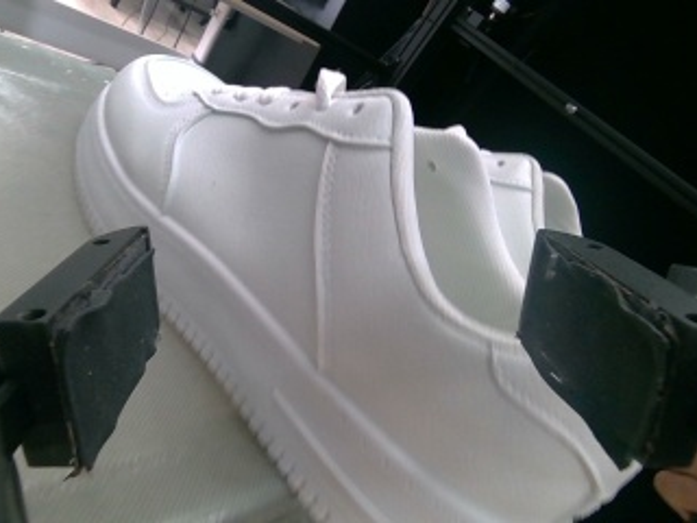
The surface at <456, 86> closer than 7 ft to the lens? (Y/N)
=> Y
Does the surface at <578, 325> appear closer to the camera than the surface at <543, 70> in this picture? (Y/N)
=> Y
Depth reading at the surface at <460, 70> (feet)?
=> Estimated at 4.3 ft.
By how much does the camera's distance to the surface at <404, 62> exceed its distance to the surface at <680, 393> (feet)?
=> Just about 3.9 ft.
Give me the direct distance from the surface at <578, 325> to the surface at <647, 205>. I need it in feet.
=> About 3.9 ft, straight-line.
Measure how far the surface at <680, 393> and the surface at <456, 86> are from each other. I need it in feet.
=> Close to 4.5 ft.
